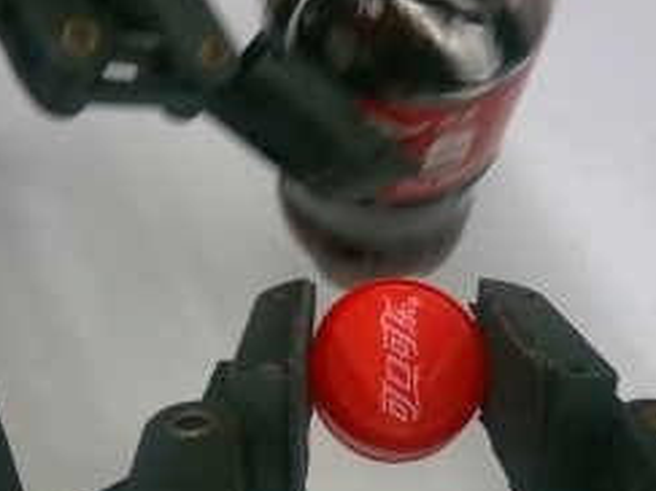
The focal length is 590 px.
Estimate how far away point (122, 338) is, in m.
0.270
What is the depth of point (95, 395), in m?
0.260
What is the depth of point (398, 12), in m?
0.108
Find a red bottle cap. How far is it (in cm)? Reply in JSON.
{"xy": [395, 368], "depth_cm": 9.0}
